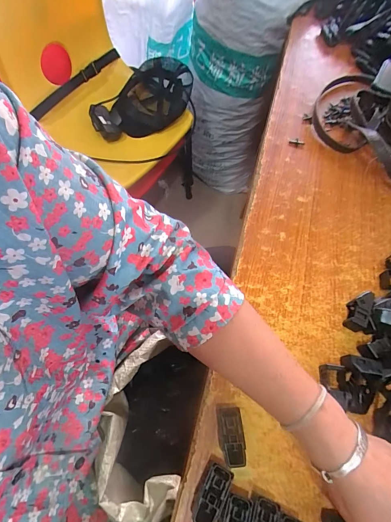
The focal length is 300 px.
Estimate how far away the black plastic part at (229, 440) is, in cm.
29.4
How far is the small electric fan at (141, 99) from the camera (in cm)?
75.8
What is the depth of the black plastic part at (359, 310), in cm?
35.4
